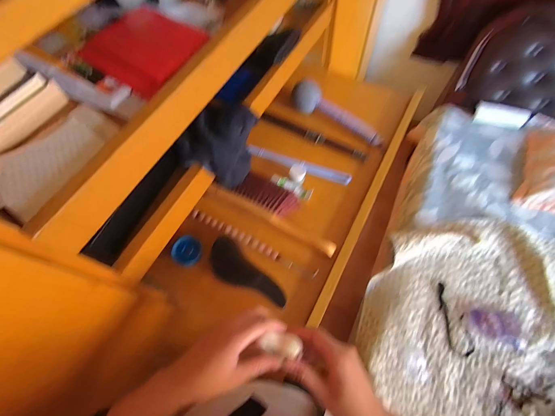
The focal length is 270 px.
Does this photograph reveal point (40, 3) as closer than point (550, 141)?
Yes

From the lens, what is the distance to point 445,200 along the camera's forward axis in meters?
1.049

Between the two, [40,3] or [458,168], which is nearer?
[40,3]

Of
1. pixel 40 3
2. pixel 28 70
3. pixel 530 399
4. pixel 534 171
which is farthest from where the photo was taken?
pixel 534 171

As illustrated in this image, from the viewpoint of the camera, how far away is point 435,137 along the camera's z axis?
1146 mm

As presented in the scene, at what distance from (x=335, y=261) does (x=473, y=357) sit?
0.651 m

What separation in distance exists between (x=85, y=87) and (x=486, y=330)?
1138 millimetres

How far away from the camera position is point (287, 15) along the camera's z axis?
69.1 cm

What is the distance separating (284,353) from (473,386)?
2.570 ft

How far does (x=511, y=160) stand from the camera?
107.1cm

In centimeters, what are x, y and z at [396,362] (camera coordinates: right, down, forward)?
(36.0, 46.7, 81.7)

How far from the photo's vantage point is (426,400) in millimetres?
778

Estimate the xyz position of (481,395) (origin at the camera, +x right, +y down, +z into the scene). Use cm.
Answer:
(58.4, 53.8, 77.3)

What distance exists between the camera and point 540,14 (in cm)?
96.3

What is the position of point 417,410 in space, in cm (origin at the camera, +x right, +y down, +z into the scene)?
(38.8, 56.2, 75.0)

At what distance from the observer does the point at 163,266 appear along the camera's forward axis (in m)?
0.528

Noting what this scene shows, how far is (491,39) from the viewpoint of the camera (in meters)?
1.060

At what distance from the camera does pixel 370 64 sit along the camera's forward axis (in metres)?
1.482

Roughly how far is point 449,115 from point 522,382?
0.994m

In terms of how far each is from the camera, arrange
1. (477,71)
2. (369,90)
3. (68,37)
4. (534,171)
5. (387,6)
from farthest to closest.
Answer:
(369,90) → (387,6) → (477,71) → (534,171) → (68,37)

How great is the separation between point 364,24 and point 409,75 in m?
0.566

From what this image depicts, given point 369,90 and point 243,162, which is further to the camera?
point 369,90

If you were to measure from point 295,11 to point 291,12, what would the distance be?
0.47 inches
